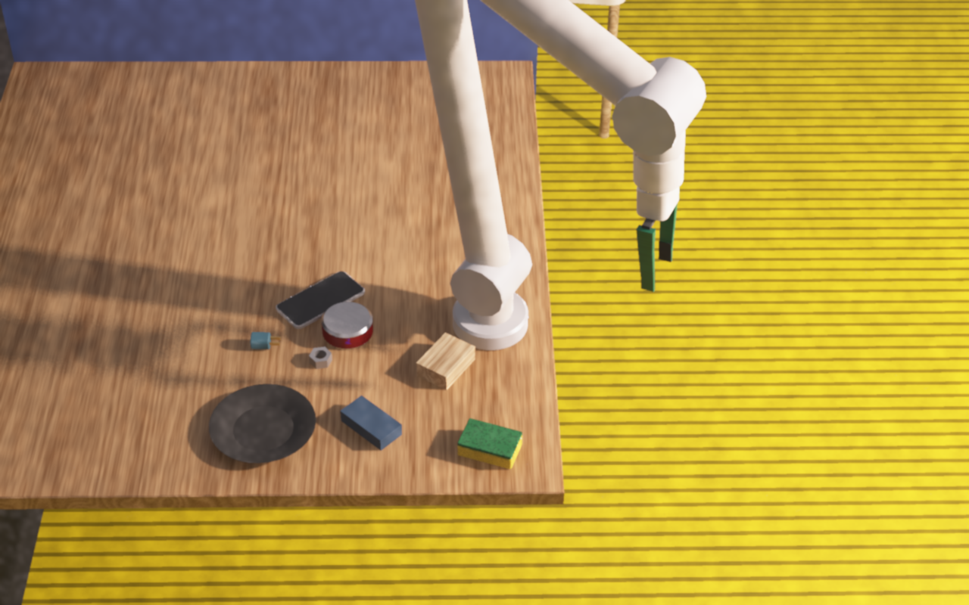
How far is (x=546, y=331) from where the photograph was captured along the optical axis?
2.624 m

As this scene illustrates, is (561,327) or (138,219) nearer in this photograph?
(138,219)

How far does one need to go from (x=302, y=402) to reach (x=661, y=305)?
5.174 ft

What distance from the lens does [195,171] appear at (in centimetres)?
292.3

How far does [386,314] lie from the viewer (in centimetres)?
265.0

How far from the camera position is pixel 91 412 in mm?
2479

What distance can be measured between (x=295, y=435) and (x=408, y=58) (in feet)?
3.396

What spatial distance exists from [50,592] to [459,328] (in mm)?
1202

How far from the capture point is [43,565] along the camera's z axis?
3.275 meters

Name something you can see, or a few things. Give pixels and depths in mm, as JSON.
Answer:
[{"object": "sponge", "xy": [490, 443], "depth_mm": 2403}, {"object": "charger", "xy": [263, 340], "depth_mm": 2567}]

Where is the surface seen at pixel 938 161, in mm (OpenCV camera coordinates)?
(1246, -388, 4301)

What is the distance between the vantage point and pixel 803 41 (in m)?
4.715

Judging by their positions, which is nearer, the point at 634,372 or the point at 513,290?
the point at 513,290

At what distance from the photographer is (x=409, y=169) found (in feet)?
9.630

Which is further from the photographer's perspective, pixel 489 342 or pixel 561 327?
pixel 561 327

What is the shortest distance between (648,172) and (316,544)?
1442 millimetres

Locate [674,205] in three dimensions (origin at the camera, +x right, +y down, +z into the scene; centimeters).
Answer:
(27.7, -14.2, 228.0)

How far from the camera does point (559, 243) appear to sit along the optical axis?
158.81 inches
